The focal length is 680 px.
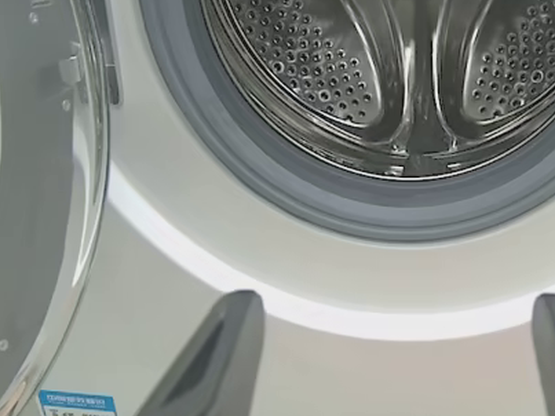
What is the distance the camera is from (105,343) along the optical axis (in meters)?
0.53

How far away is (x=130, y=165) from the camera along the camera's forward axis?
47.9 centimetres

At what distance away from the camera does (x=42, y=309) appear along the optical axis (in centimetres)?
29.6

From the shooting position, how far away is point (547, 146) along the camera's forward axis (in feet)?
1.37

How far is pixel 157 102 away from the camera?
456 mm

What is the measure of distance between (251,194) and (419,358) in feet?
0.56

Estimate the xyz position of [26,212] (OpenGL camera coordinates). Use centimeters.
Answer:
(-10.7, -0.3, -32.1)

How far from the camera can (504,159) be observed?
43.5cm

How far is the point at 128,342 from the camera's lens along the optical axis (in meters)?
0.53

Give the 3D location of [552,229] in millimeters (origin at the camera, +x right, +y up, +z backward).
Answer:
(188, -15, -438)

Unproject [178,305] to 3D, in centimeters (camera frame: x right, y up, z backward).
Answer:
(-6.8, -7.1, -50.1)

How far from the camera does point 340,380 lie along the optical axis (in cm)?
50.7

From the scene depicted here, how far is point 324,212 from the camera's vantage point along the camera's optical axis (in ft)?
1.53

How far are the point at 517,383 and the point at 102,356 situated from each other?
12.29 inches
